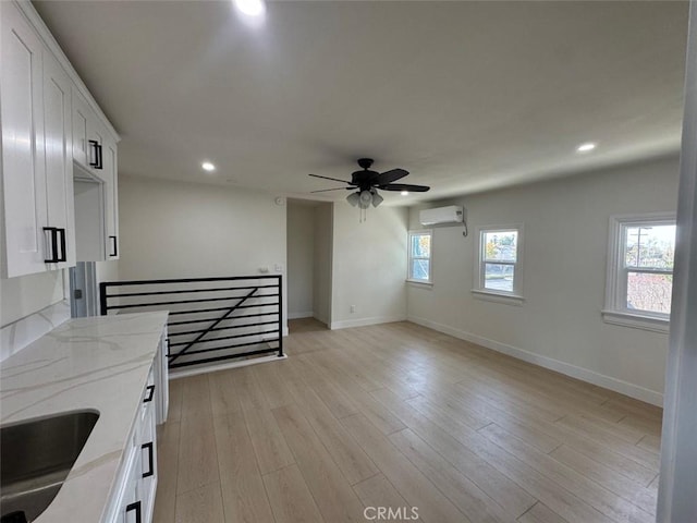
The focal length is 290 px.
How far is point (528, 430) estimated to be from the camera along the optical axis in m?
2.45

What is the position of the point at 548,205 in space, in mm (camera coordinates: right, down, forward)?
(2508, -704, 3697)

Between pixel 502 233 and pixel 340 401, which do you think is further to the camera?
pixel 502 233

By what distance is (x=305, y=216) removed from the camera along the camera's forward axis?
6215mm

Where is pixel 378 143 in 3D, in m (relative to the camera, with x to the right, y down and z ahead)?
(0.25, -1.00, 2.50)

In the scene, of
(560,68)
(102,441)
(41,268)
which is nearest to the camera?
(102,441)

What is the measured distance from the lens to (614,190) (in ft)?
10.3

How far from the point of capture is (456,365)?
12.3 ft

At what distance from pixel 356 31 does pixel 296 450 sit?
2.59 metres

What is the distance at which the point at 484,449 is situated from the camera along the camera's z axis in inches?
87.4

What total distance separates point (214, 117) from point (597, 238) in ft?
13.0

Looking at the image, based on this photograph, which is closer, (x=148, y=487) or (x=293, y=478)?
(x=148, y=487)

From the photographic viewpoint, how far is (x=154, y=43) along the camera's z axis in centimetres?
136

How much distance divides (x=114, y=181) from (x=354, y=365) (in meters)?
3.07

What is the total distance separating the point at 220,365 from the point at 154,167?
97.0 inches

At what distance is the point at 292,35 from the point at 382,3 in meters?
0.42

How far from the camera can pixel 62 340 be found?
1691mm

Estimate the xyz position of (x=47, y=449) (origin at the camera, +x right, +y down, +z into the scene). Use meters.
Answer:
(-1.07, 0.67, 1.05)

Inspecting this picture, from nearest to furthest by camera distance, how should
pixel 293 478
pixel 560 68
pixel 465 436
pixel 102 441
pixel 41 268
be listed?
1. pixel 102 441
2. pixel 41 268
3. pixel 560 68
4. pixel 293 478
5. pixel 465 436

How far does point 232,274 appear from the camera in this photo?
445 cm

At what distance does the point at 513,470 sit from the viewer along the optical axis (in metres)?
2.02

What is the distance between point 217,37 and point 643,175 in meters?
3.86

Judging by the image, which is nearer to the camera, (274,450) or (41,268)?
(41,268)
